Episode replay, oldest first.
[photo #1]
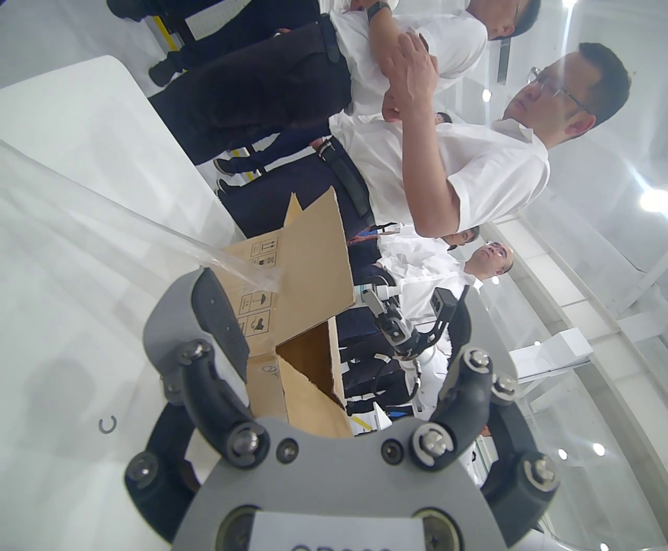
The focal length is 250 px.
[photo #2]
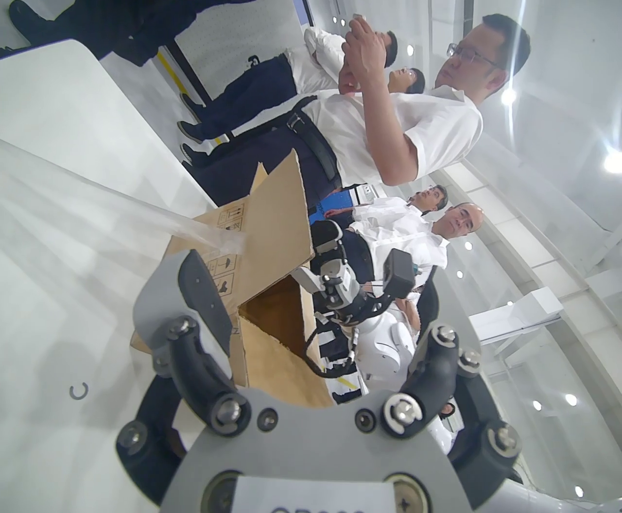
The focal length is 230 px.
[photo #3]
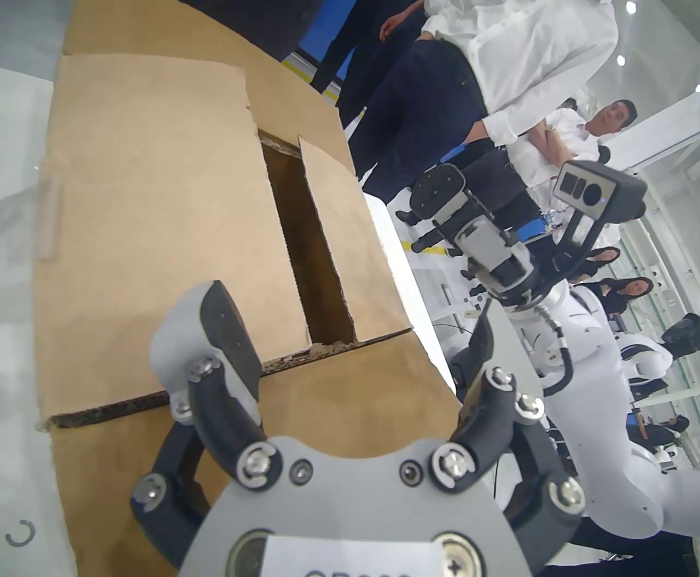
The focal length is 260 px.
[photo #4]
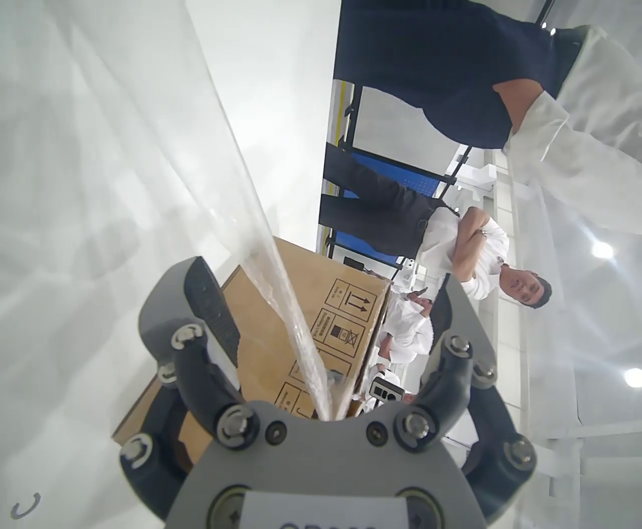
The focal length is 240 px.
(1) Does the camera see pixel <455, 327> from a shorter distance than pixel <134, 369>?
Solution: yes
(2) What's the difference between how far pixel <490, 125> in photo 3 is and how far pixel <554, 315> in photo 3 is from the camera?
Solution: About 22.9 inches.
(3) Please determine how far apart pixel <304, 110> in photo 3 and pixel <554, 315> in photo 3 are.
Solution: Roughly 14.9 inches.
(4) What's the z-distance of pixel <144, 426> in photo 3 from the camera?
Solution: I'd estimate 4.5 inches.
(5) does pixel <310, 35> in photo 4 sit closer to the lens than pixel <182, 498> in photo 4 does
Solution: no
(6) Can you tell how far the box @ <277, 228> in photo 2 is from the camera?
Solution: I'd estimate 11.2 inches.
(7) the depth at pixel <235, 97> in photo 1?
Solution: 26.7 inches from the camera.
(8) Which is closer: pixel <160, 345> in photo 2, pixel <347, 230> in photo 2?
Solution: Pixel <160, 345> in photo 2 is nearer the lens.
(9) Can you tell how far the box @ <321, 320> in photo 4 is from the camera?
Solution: That's 9.5 inches.
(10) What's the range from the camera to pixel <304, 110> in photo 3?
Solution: Its depth is about 12.6 inches.
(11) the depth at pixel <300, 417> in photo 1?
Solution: 10.5 inches from the camera.
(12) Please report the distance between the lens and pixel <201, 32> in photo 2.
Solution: 63.5 inches.
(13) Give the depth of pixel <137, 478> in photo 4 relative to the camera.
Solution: The depth is 2.2 inches.
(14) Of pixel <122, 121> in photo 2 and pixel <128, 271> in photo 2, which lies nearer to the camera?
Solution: Pretty sure it's pixel <128, 271> in photo 2.
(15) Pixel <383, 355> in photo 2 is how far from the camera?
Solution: Pixel <383, 355> in photo 2 sits about 14.5 inches away.
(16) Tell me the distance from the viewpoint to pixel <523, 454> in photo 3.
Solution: About 2.8 inches from the camera.
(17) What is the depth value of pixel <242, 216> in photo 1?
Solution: The camera is 25.9 inches from pixel <242, 216> in photo 1.
